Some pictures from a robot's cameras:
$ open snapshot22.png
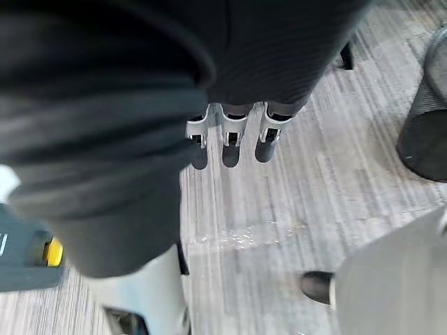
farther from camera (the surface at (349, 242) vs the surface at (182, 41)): the surface at (349, 242)
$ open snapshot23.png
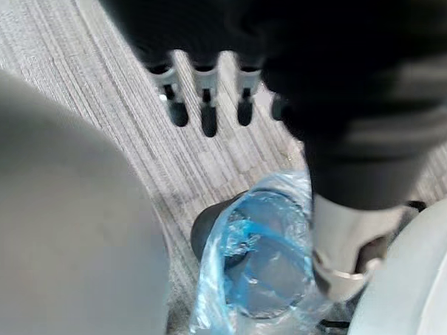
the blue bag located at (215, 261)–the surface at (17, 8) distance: 727 millimetres
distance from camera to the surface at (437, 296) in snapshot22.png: 160 millimetres
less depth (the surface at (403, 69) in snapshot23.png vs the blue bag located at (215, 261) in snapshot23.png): the surface at (403, 69) in snapshot23.png
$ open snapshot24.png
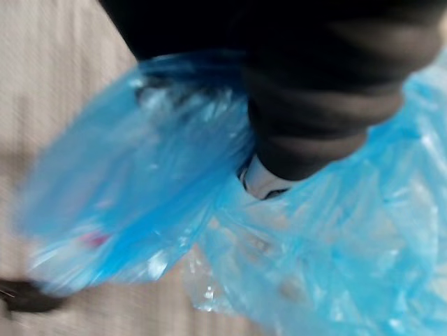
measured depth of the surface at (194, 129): 97 millimetres
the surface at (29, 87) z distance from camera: 443 millimetres
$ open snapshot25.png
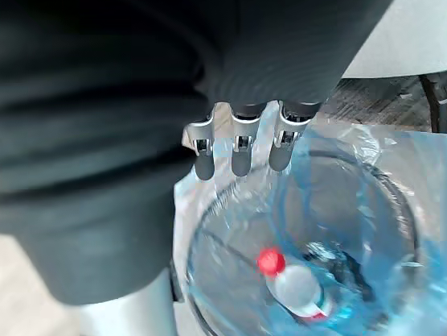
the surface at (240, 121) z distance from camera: 126 millimetres
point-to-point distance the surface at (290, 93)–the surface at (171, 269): 60 millimetres
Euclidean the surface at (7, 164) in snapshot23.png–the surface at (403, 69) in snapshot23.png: 146 millimetres
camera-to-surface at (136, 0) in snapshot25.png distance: 39 millimetres
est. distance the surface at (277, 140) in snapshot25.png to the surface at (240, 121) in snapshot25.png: 33 millimetres
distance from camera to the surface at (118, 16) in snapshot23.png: 67 millimetres
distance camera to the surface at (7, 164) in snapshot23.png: 103 millimetres
